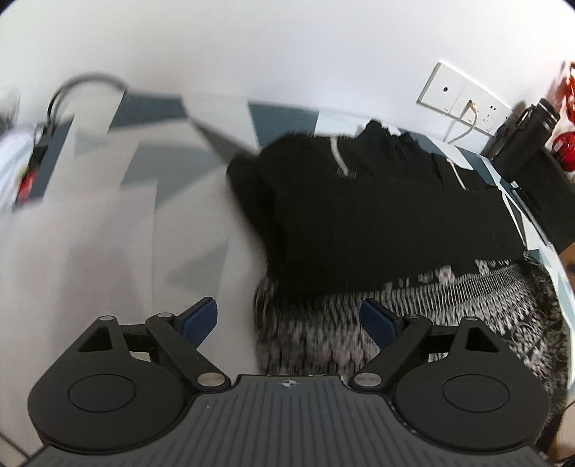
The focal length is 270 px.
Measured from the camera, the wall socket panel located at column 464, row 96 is 400 mm away.
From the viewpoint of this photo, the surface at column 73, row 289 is 161 mm away.
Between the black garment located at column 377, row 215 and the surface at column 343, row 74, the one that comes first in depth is the black garment located at column 377, row 215.
